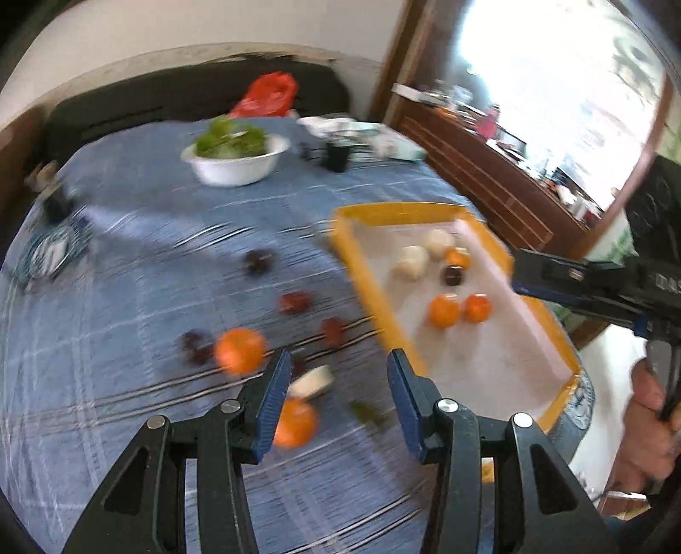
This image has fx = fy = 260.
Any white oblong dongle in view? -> No.
What's nearer the camera in this picture, the orange at pixel (296, 421) or the point at (191, 139)? Reply in plain English. -> Of the orange at pixel (296, 421) and the point at (191, 139), the lower depth value goes to the orange at pixel (296, 421).
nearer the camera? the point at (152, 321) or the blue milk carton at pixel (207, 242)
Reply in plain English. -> I can't tell, because I don't see any blue milk carton.
In this picture, how far from the camera is the tabletop at pixel (128, 238)? Reply in plain English. -> The tabletop at pixel (128, 238) is at a depth of 9.5 inches.
Point to a yellow-rimmed tray, then give the depth in inches. -> (365, 272), 9.6 inches
Point to a pale chunk, then give the depth in inches. -> (313, 382), 7.2 inches
